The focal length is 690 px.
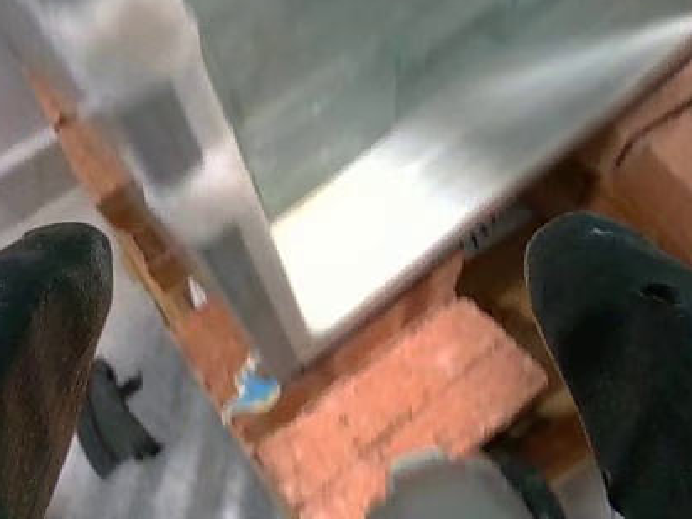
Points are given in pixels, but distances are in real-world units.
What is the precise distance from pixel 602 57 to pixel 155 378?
1.737ft

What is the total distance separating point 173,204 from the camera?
0.710 ft

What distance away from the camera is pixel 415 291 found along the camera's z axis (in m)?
0.491

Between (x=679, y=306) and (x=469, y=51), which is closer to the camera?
(x=679, y=306)

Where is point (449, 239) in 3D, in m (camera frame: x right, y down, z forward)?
(0.063, -0.013, 0.435)

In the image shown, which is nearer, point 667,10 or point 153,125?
point 153,125

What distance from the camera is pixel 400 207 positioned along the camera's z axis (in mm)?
439

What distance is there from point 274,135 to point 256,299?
0.121m

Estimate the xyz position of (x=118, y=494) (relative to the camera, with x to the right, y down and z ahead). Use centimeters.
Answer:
(-22.6, 23.3, 67.6)

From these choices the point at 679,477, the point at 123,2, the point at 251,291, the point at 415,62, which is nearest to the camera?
the point at 679,477

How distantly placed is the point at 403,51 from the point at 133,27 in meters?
0.295

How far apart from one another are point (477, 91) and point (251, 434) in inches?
11.04

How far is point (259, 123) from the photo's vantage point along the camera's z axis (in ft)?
1.242

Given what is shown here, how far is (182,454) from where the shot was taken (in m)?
0.686

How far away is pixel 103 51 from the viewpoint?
155 millimetres

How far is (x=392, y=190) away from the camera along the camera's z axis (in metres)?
0.444

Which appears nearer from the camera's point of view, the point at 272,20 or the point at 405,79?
the point at 272,20

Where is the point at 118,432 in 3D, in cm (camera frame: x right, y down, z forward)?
(-23.7, 18.0, 70.8)

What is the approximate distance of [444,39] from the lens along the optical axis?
1.492 ft

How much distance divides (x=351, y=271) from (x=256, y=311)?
106mm

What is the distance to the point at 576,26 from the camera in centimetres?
48.6

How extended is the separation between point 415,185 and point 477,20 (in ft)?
0.408

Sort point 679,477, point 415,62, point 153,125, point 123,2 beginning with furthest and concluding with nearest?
point 415,62
point 153,125
point 123,2
point 679,477
